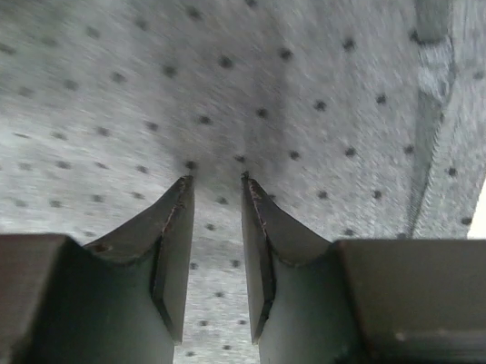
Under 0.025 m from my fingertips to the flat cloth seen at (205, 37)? Nope.
